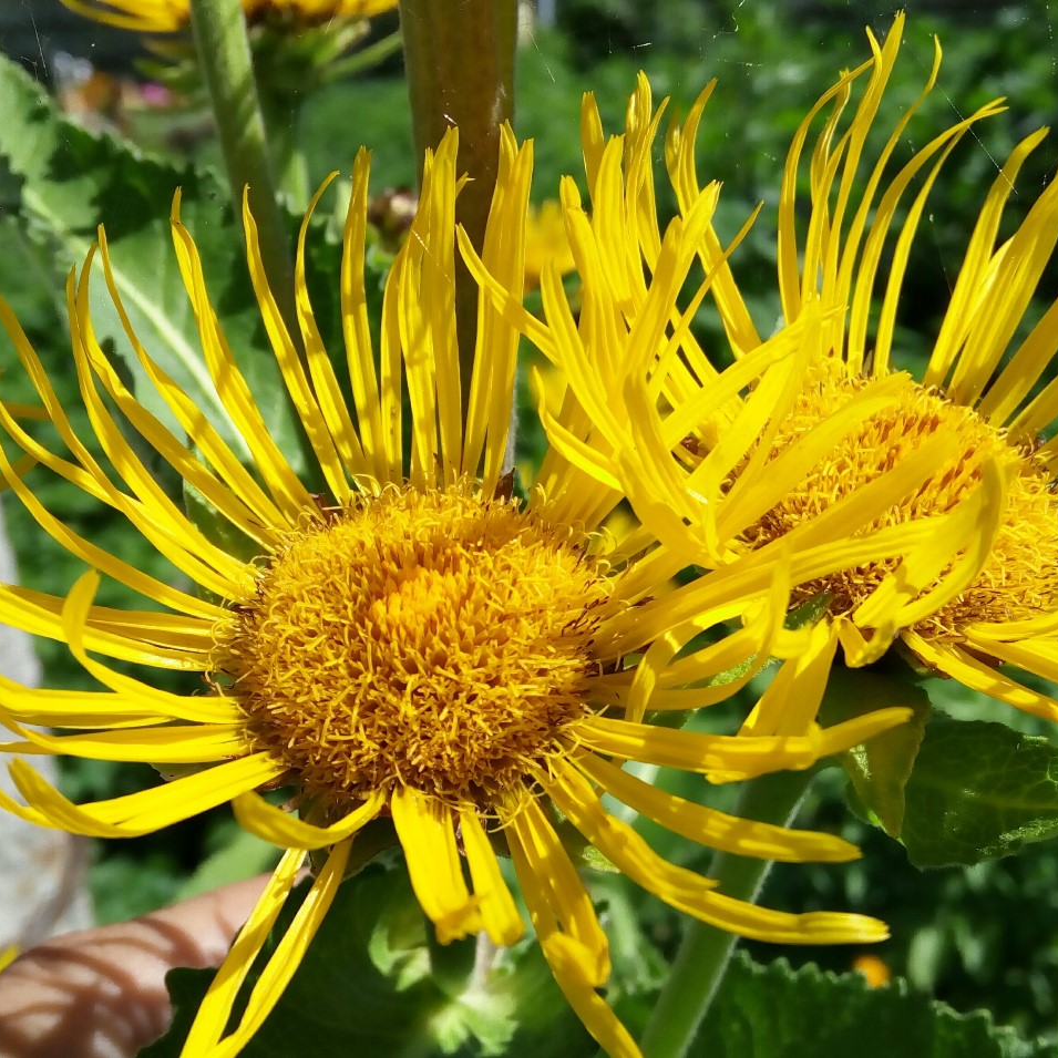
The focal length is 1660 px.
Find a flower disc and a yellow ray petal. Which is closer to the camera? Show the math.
Flower disc: at (418, 646), depth ≈ 16.5 cm
Yellow ray petal: at (714, 820), depth ≈ 13.6 cm
Comparison: 13.6 < 16.5
Answer: yellow ray petal
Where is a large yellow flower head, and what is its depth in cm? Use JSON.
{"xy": [399, 624], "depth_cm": 16.6}
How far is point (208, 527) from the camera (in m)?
0.177
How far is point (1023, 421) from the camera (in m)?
0.194
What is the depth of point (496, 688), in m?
0.162
